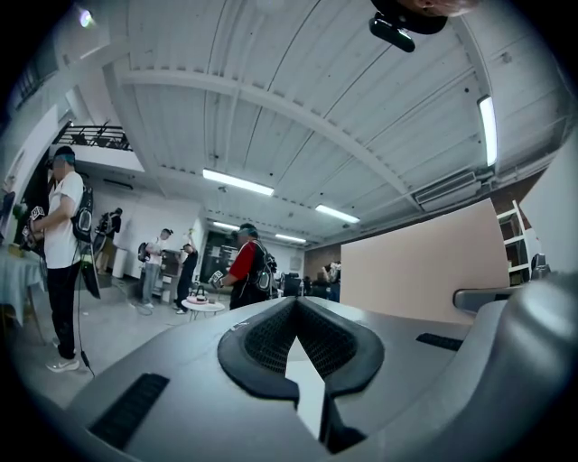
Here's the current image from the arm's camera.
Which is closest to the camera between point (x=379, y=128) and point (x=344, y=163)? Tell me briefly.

Point (x=379, y=128) is in front.

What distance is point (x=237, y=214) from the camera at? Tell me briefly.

Its depth is about 4.33 meters.

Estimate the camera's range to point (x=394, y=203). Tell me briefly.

About 2.85 meters.

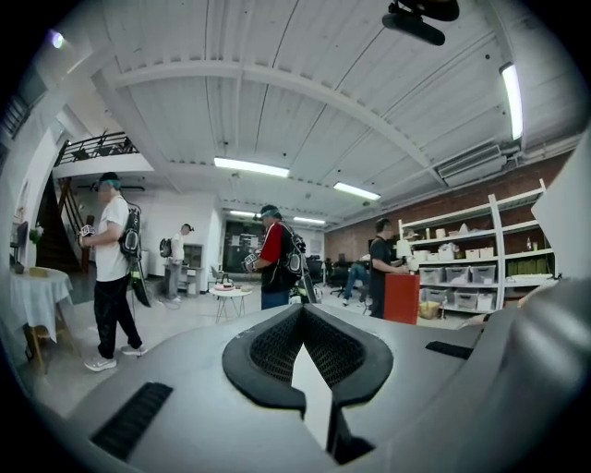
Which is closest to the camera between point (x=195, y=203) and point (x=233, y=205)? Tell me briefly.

Point (x=195, y=203) is in front.

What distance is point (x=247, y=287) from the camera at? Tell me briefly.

Its depth is about 1.65 meters.

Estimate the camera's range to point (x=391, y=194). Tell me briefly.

About 3.43 meters.

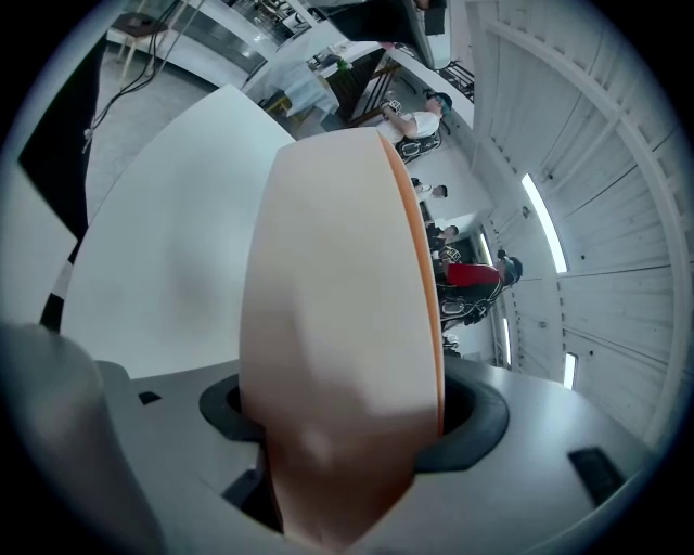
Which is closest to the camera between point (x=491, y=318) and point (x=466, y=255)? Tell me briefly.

Point (x=491, y=318) is in front.

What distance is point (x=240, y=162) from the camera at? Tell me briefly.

Its depth is about 0.21 meters.

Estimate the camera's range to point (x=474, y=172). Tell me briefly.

About 3.06 meters.

